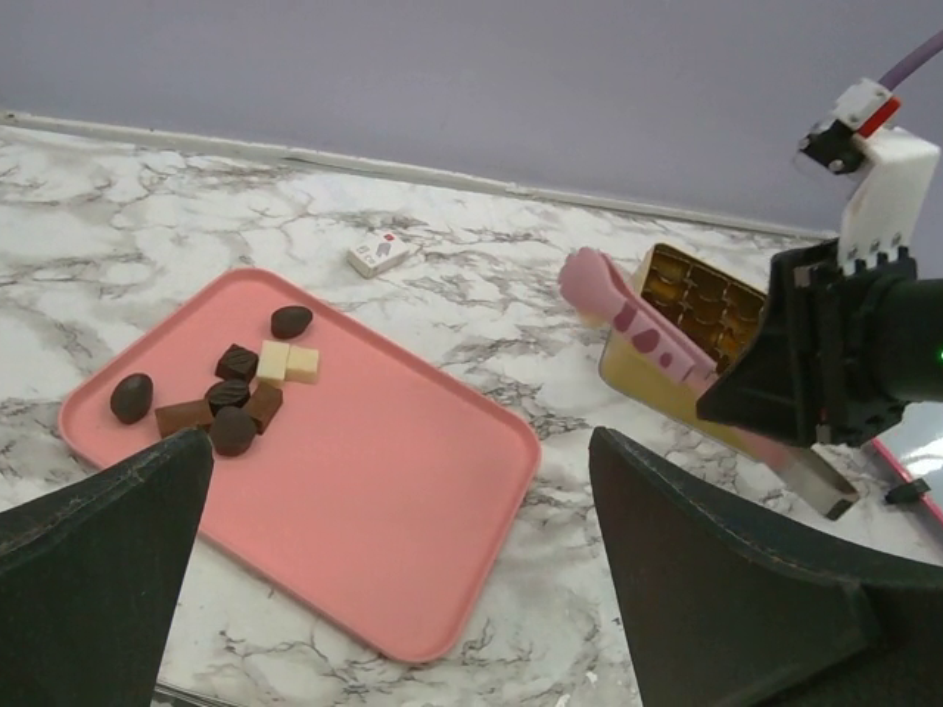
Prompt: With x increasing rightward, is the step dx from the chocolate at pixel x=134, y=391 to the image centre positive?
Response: yes

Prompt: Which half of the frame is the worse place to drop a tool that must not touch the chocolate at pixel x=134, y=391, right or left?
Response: left

